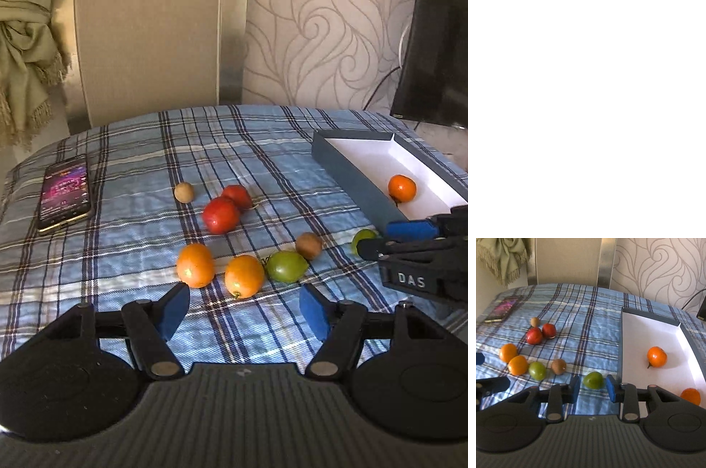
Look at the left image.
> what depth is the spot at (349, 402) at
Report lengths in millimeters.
The spot at (349, 402) sits about 48 mm away.
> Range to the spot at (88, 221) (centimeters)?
The spot at (88, 221) sits about 26.9 cm away.
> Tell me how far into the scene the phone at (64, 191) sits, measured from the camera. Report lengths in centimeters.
29.9 cm.
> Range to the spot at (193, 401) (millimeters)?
The camera is 51 mm from the spot at (193, 401).
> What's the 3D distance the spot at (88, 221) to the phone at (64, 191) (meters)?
~0.079 m
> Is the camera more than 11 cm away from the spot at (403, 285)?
Yep.
